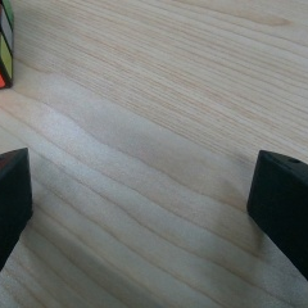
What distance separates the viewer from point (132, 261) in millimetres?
93

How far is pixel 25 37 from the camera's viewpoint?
135mm

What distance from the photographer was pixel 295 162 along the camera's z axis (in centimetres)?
8.8

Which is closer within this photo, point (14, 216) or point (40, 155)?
point (14, 216)

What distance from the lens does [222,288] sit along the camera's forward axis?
0.306 ft

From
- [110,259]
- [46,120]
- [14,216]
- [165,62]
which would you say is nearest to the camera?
[14,216]

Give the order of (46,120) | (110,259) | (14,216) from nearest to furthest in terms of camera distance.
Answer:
(14,216), (110,259), (46,120)

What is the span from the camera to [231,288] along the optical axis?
0.094 meters

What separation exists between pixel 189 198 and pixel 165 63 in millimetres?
68

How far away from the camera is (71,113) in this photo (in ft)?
0.383

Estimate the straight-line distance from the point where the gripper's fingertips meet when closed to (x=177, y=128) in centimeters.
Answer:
2.5

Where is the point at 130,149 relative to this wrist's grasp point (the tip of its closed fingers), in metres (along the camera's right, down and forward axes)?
(-0.002, -0.008, 0.000)

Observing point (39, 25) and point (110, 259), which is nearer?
point (110, 259)

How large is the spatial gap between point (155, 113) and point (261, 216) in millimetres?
57

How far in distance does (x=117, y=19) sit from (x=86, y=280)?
12.8cm

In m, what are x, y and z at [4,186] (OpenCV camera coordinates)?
(-0.037, 0.008, 0.065)

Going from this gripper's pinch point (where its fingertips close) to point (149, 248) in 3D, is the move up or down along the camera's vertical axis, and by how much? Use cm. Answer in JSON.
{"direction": "down", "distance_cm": 2.6}

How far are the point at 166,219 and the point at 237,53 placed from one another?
3.67 inches

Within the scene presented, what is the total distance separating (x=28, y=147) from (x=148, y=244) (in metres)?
0.060

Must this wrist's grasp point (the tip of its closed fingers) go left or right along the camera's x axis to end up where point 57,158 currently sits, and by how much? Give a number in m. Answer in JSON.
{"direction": "left", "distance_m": 0.030}

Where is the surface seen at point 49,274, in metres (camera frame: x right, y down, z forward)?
(-0.034, 0.039, 0.087)

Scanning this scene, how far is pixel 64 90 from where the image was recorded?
12.2 cm

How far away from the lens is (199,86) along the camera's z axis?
132 millimetres

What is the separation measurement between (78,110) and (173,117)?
0.041 meters

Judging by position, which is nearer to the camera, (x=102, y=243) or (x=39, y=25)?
(x=102, y=243)

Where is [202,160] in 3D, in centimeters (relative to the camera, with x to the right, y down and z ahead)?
(1.8, 0.3, 11.4)

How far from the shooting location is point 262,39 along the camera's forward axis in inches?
5.98
